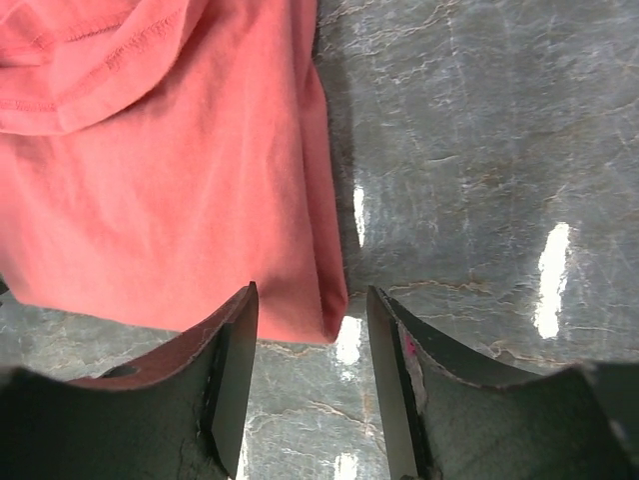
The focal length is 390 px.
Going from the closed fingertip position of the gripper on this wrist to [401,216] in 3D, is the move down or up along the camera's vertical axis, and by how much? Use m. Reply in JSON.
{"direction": "up", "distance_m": 0.031}

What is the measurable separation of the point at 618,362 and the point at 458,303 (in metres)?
0.055

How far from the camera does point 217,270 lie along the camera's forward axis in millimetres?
165

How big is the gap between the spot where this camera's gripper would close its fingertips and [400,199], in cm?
5.2

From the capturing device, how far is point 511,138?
0.452 feet

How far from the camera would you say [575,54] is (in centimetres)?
12.7

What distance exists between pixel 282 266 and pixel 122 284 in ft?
0.316

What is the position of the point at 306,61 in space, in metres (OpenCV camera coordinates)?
(-0.005, -0.071, 0.153)

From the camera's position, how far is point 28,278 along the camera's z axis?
0.235m

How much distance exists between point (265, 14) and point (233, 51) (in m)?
0.018

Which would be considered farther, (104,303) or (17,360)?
(17,360)

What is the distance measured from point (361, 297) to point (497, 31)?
0.370ft

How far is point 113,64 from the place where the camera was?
0.157 m

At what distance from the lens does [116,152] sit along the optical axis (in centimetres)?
17.8

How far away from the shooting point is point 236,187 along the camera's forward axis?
15.3cm

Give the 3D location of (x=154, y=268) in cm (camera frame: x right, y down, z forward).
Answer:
(-7.6, 1.3, 18.2)

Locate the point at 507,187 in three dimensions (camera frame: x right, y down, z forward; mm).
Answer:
(69, -19, 140)

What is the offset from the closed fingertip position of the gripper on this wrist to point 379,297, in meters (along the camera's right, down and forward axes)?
(0.022, -0.002, -0.020)

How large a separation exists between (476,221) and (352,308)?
63mm

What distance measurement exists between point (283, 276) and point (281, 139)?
0.166 feet

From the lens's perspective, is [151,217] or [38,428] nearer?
[38,428]

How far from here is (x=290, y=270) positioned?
0.147m

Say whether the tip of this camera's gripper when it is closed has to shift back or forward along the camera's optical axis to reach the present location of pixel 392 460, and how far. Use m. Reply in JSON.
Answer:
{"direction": "back", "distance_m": 0.045}

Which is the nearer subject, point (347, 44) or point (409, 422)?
point (409, 422)

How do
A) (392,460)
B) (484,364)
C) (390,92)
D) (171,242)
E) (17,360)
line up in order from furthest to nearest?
(17,360)
(171,242)
(390,92)
(392,460)
(484,364)

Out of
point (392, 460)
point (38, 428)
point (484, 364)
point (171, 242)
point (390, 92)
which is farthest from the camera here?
point (171, 242)

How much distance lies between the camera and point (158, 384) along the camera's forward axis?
61 millimetres
